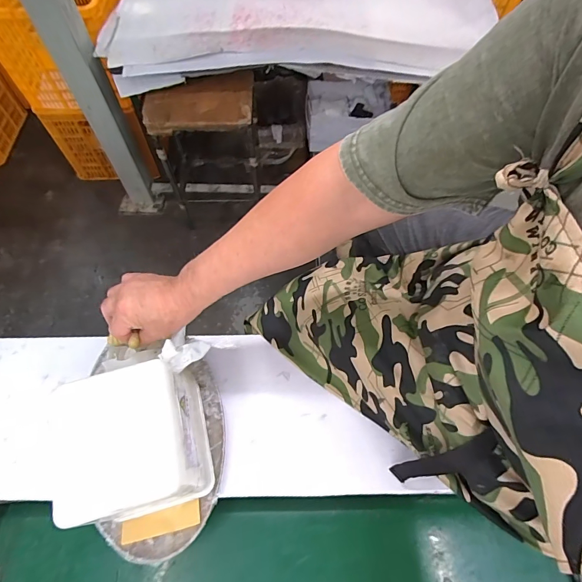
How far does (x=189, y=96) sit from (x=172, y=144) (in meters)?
0.357

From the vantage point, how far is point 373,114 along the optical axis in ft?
4.341

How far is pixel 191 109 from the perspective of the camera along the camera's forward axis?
1.154m

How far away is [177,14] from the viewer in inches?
46.37

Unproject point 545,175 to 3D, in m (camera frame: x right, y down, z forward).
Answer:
(0.156, -0.071, 0.229)

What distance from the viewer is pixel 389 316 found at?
51.9cm

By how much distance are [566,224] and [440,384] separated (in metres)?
0.262

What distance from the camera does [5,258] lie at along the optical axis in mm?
1616

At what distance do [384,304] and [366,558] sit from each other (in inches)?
14.45

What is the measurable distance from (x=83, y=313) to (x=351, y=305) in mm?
1270

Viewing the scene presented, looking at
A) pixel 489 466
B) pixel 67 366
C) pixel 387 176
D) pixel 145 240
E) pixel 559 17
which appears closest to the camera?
pixel 559 17

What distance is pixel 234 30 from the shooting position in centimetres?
110.6

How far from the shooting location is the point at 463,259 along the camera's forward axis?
1.685ft

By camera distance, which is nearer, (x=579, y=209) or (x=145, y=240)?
(x=579, y=209)

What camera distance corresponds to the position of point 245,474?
1.814ft

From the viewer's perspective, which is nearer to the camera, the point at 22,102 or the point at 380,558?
the point at 380,558

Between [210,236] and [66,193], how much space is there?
0.782 m

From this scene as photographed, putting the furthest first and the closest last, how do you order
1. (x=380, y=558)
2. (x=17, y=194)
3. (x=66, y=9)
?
(x=17, y=194), (x=66, y=9), (x=380, y=558)

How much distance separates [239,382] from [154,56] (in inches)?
40.16

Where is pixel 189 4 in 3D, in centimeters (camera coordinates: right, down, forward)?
(-31.7, -89.9, 117.8)

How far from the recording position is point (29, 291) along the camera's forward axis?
1.513 meters

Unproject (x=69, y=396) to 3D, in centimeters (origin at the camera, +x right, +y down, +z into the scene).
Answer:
(-25.8, 12.3, 43.7)

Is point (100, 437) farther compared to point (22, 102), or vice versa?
point (22, 102)
